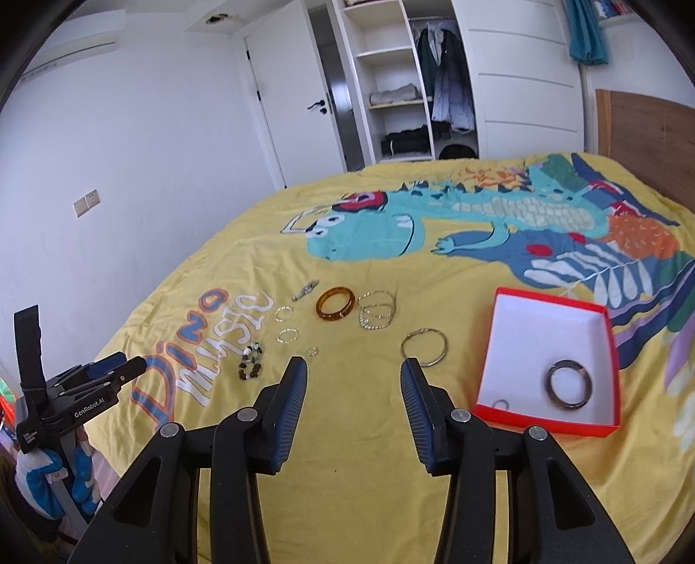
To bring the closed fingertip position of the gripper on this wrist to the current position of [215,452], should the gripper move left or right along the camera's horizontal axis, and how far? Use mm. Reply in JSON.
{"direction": "left", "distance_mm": 38}

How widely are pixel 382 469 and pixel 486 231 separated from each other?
54.9cm

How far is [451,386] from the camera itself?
0.316m

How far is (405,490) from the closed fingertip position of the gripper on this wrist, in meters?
0.203

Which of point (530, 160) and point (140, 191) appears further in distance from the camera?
point (140, 191)

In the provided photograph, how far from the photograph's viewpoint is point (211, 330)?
0.500 metres

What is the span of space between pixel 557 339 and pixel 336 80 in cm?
214.9

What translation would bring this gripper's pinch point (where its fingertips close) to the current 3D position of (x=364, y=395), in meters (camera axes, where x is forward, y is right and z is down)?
(0.207, 0.013, 0.094)

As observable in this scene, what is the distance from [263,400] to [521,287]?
46.5cm

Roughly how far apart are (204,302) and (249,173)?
1923 mm

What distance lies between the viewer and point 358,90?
1214mm

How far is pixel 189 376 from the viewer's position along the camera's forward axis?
398mm

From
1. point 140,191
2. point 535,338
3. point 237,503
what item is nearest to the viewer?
point 237,503

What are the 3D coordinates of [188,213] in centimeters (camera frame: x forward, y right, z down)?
(154.9, -115.3, -57.6)

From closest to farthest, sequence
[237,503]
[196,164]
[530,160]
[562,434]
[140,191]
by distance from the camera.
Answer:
[237,503]
[562,434]
[530,160]
[140,191]
[196,164]

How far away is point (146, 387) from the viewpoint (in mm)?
396

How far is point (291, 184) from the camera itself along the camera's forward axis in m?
2.333

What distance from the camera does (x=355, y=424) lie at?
0.303 metres

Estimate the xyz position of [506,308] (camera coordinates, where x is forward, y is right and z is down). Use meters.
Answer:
(0.383, 0.246, 0.019)

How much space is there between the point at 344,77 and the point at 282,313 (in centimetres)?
211.9

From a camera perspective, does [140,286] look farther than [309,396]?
Yes

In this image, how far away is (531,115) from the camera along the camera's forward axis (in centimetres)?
101.0

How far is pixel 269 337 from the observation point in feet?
1.532

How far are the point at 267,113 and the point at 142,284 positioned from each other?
5.836ft

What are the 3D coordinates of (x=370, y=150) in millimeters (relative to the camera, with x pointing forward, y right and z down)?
(1464, 101, -888)

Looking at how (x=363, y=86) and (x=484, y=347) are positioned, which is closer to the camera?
(x=484, y=347)

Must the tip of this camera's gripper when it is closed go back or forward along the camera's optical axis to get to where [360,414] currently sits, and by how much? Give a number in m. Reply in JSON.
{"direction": "forward", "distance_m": 0.184}
